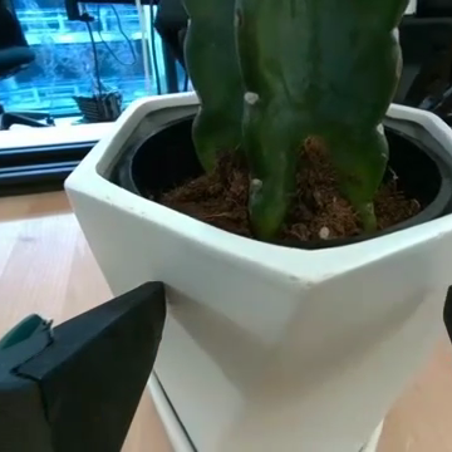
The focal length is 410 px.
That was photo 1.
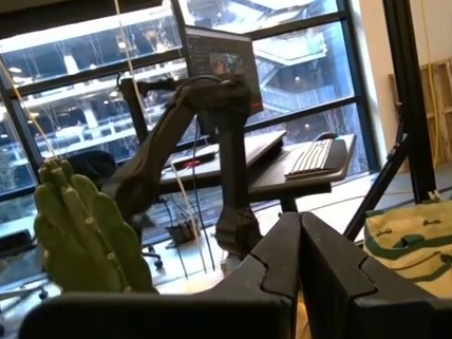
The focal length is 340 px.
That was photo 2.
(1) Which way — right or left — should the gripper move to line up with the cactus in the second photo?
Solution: Left.
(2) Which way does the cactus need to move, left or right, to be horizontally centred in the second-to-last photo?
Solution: Left.
